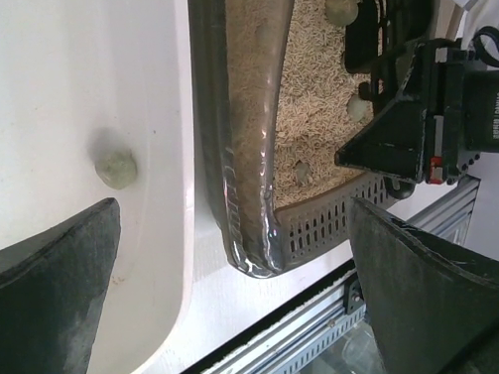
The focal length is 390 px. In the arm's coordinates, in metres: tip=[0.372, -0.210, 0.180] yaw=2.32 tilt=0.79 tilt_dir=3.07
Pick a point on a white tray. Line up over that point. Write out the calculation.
White tray: at (53, 24)
Going straight down, the gripper lands at: (96, 117)
Gap right in the image ≈ -0.019 m
Gap up in the image ≈ 0.064 m
Image right, in the arm's axes = (cos(yaw), sin(yaw)) = (cos(2.32), sin(2.32)) = (-0.681, 0.732)
Image up, in the arm's axes = (-sin(yaw), cos(yaw)) = (-0.732, -0.681)
Move = gap right · image right + gap up · image up = -0.019 · (-0.681, 0.732) + 0.064 · (-0.732, -0.681) = (-0.034, -0.057) m
Target = tip + move = (0.372, -0.210) + (-0.034, -0.057) = (0.338, -0.267) m
Length of the move = √((-0.034)² + (-0.057)²) = 0.066 m
Lined up to begin with (within 0.02 m)? 0.066 ≥ 0.02, so no
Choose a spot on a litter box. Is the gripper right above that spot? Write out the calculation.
Litter box: at (269, 241)
Going straight down, the gripper lands at: (96, 117)
Gap right in the image ≈ 0.096 m
Gap up in the image ≈ -0.098 m
Image right, in the arm's axes = (cos(yaw), sin(yaw)) = (cos(2.32), sin(2.32)) = (-0.681, 0.732)
Image up, in the arm's axes = (-sin(yaw), cos(yaw)) = (-0.732, -0.681)
Move = gap right · image right + gap up · image up = 0.096 · (-0.681, 0.732) + (-0.098) · (-0.732, -0.681) = (0.006, 0.137) m
Target = tip + move = (0.372, -0.210) + (0.006, 0.137) = (0.378, -0.073) m
Length of the move = √(0.006² + 0.137²) = 0.137 m
Lined up (within 0.02 m)? 0.137 ≥ 0.02, so no
